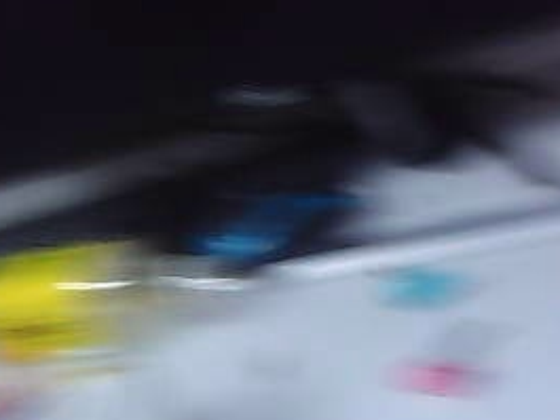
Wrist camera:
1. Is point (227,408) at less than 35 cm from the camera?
no
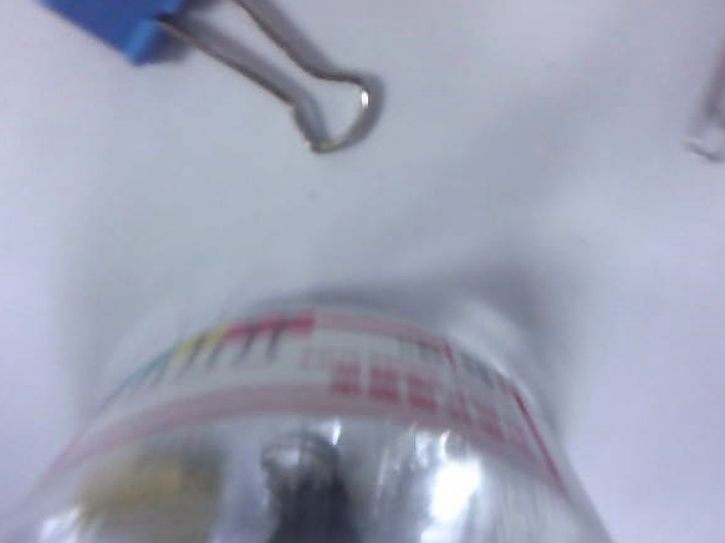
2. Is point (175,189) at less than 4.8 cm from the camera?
no
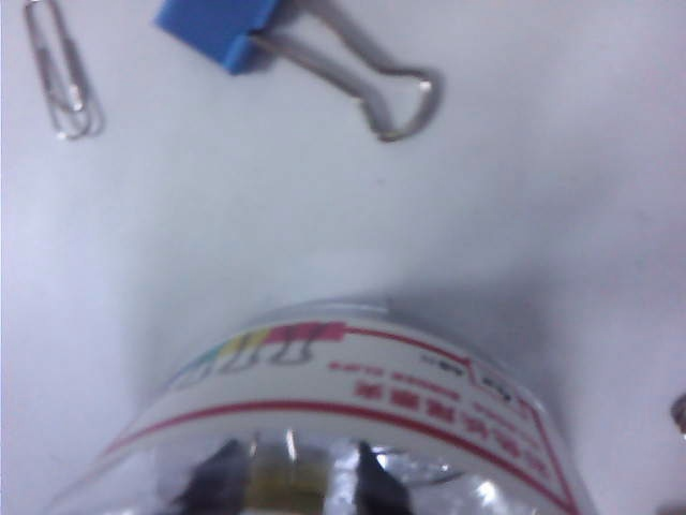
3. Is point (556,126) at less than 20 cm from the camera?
yes
